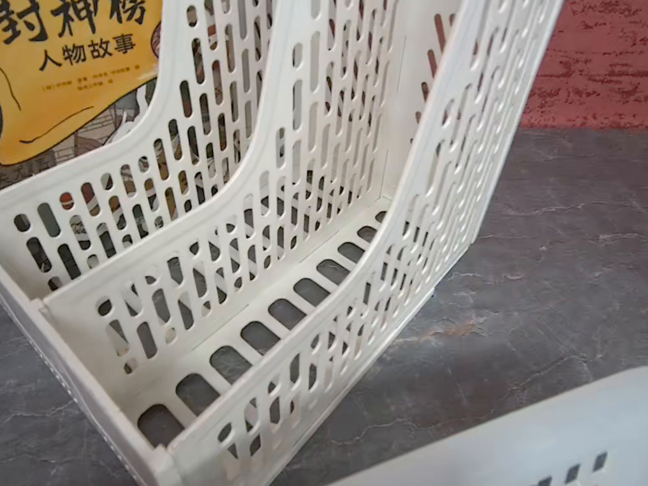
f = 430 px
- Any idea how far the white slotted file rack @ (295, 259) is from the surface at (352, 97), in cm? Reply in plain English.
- 10.3 cm or so.
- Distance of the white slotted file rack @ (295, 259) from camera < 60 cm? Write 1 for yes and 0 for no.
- 1
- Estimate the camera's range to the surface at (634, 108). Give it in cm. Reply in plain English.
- That's 49.5 cm.
